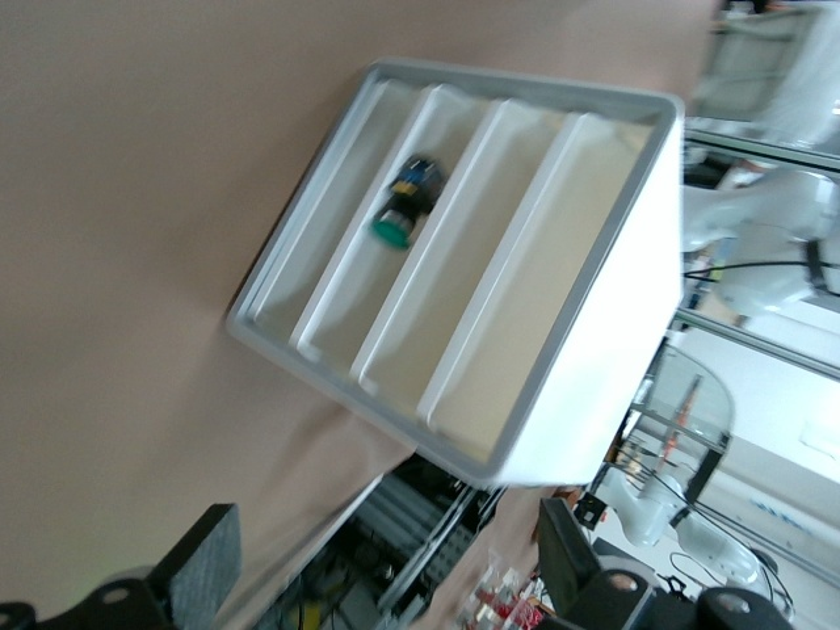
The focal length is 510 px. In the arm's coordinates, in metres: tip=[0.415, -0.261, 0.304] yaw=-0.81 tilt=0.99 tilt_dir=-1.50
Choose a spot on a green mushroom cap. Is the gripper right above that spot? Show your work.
Green mushroom cap: pixel (403, 208)
Spot straight below the gripper: (37, 235)
Gap right in the picture ≈ 0.234 m
Gap up in the picture ≈ -0.037 m (measured in the arm's xy plane; from this camera angle, the point appears above the landing spot)
Picture right, in the arm's axes = (cos(yaw), sin(yaw)) = (cos(-0.81), sin(-0.81)) = (0.689, -0.724)
Picture up, in the arm's axes = (-sin(yaw), cos(yaw)) = (0.724, 0.689)
Move = gap right × picture right + gap up × picture up = 0.234 × (0.689, -0.724) + (-0.037) × (0.724, 0.689) = (0.134, -0.195) m
Target = tip + move = (0.415, -0.261) + (0.134, -0.195) = (0.549, -0.456) m
Length of the move = √(0.134² + (-0.195)²) = 0.237 m
Lined up (within 0.02 m)? 0.237 ≥ 0.02, so no
